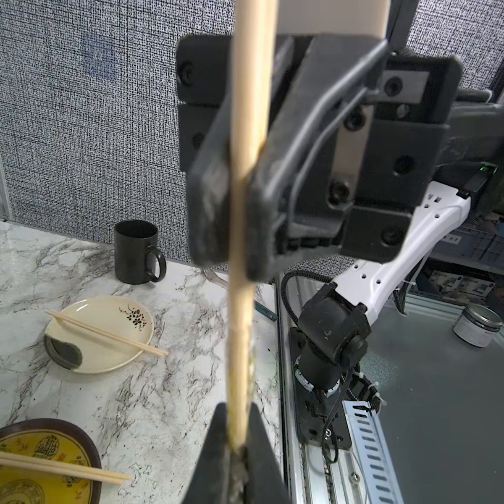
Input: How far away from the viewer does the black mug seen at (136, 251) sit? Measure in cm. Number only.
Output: 51
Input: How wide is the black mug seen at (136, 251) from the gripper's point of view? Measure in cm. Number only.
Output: 9
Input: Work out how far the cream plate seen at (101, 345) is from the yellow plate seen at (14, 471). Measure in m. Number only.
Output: 0.16
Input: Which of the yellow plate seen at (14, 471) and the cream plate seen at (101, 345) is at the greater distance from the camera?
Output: cream plate
